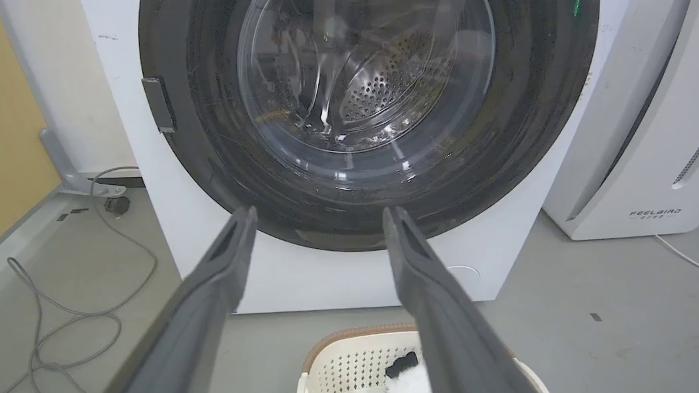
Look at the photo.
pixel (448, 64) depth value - 0.43 m
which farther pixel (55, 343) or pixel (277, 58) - pixel (55, 343)
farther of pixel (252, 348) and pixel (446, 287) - pixel (252, 348)
